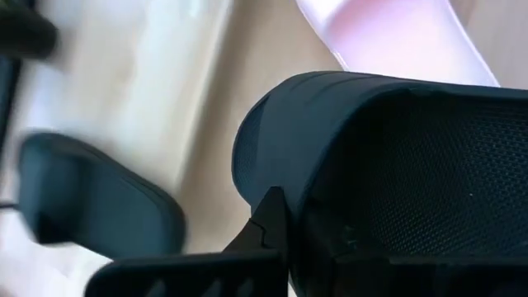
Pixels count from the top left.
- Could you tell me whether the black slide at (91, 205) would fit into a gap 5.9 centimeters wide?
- no
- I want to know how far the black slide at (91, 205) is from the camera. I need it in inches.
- roughly 10.5 inches
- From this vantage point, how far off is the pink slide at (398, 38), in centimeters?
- roughly 23.8 centimeters
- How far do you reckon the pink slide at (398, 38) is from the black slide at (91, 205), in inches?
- roughly 13.2 inches
